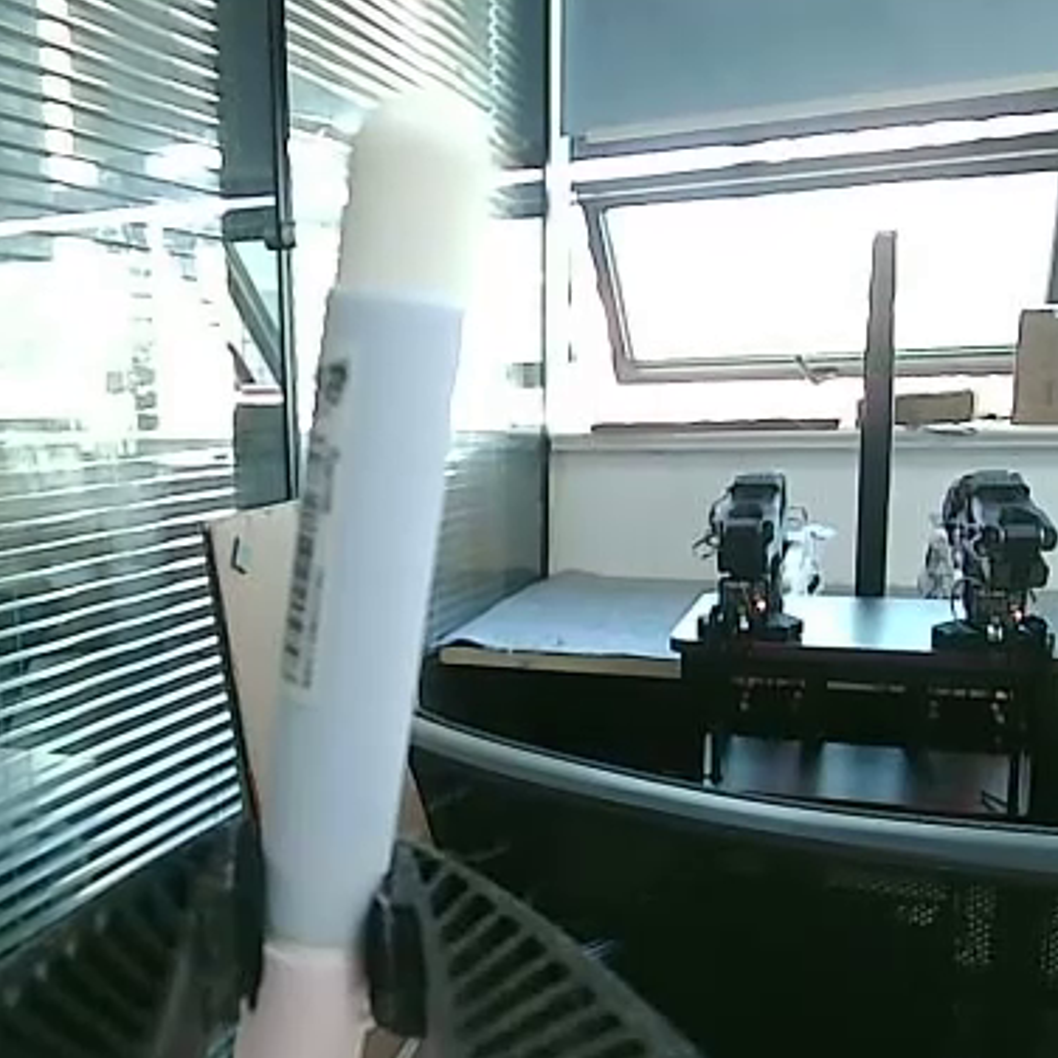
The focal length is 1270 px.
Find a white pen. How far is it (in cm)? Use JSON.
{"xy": [420, 164], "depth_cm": 10.9}
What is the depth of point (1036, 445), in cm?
173.1
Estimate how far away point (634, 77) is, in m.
1.751
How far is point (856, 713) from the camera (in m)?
1.303
